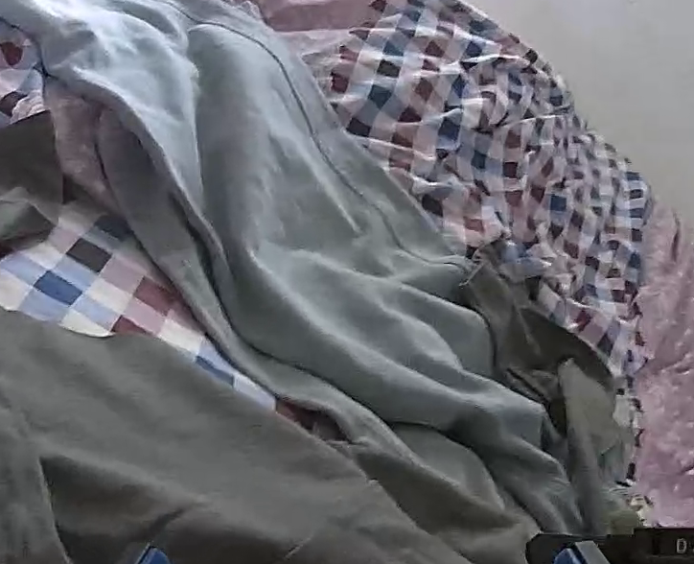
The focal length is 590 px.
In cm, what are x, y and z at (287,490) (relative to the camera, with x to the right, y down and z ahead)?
(-2.3, 7.9, 21.4)

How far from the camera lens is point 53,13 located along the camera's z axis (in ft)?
1.304

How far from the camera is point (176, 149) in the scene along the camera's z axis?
0.403 meters

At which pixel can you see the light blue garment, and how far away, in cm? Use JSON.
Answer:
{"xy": [291, 209], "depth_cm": 45.4}

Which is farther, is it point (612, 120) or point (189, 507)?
point (612, 120)

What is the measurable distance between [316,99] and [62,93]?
0.800ft

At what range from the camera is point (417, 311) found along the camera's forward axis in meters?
0.433

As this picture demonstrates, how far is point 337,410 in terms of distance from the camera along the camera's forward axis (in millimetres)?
323

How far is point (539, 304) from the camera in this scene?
62.1 centimetres

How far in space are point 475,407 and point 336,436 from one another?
0.086 metres

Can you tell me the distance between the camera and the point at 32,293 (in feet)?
0.909

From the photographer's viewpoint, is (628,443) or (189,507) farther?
(628,443)

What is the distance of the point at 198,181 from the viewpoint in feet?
1.337

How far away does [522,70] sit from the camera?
79.1 cm

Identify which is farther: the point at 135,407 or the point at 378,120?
the point at 378,120

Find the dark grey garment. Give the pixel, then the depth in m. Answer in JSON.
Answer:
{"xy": [196, 458], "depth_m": 0.214}

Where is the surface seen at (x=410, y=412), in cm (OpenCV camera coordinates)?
(3.8, 7.7, 33.9)

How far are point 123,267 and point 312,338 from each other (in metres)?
0.127

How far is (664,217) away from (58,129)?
3.049 ft
